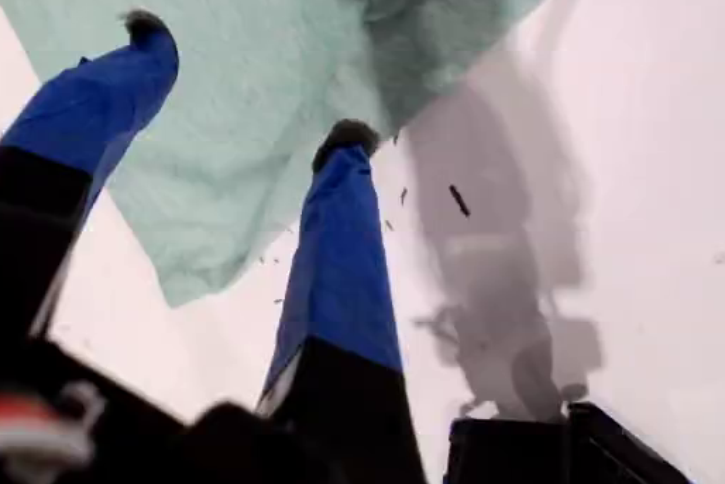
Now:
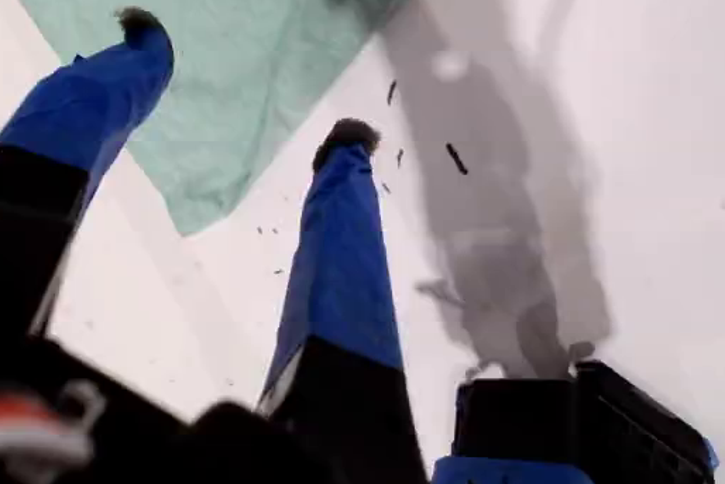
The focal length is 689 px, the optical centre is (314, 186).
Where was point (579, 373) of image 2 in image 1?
[570, 414]
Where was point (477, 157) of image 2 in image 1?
[478, 195]
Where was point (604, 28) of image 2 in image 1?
[609, 83]
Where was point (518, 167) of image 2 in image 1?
[519, 211]
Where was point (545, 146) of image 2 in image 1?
[546, 192]
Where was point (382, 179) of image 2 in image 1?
[385, 216]
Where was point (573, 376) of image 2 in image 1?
[565, 416]
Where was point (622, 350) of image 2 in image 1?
[613, 392]
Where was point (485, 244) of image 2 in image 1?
[484, 284]
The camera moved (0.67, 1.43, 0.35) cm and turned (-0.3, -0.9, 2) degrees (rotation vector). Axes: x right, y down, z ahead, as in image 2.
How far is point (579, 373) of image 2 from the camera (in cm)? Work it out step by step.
In image 1: (570, 414)
Lens distortion: small
Without the rotation = (570, 414) rotated by (0.3, 0.9, -2) degrees = (590, 402)
Shift in y = 402 - 373 = 29 px
Pixels from centre = 402 - 186 = 216 px
Depth = (focal length * move down - pixels from centre * move ahead) / shift = (689 * 1.43 - 216 * 0.35) / 29 = (985.27 - 75.6) / 29 = 909.67 / 29 = 31.4 cm
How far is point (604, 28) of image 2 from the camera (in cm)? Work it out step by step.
In image 1: (609, 83)
Lens distortion: small
Without the rotation = (609, 83) rotated by (0.3, 0.9, -2) degrees = (618, 68)
Shift in y = 68 - 28 = 40 px
Pixels from centre = 68 - 186 = -118 px
Depth = (focal length * move down - pixels from centre * move ahead) / shift = (689 * 1.43 - (-118) * 0.35) / 40 = (985.27 - (-41.3)) / 40 = 1026.57 / 40 = 25.7 cm
